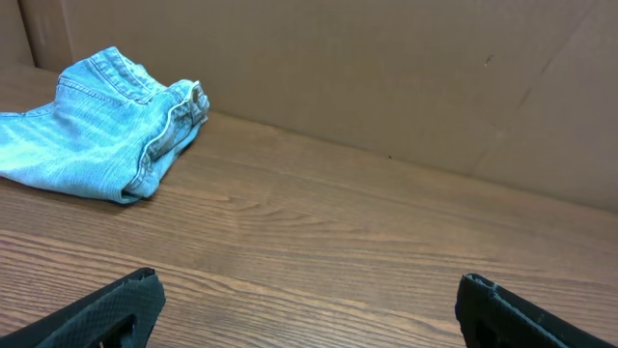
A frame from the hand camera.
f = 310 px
jaw tip to the sky-blue garment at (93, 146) distance	38 centimeters.
